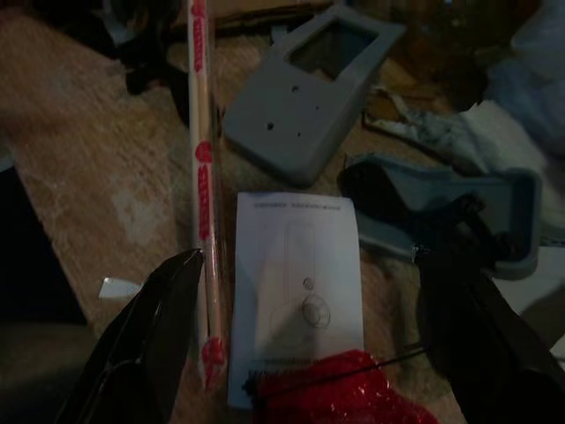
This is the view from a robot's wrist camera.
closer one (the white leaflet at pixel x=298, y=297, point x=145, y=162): The white leaflet at pixel x=298, y=297
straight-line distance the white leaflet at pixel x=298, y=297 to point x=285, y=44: 4.8 inches
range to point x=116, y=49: 8.4 inches
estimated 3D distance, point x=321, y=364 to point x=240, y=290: 1.6 inches
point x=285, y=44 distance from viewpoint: 7.0 inches
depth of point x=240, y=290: 5.6 inches
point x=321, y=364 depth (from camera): 5.1 inches
